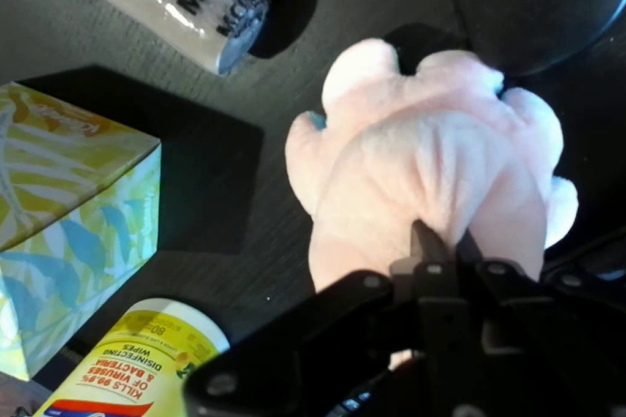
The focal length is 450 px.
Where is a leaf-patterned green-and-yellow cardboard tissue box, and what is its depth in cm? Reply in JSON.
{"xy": [63, 167], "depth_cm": 26.0}
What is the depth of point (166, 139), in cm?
31.3
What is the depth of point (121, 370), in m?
0.340
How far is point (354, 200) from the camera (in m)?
0.174
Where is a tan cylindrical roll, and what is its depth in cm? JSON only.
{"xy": [204, 19], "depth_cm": 21.0}
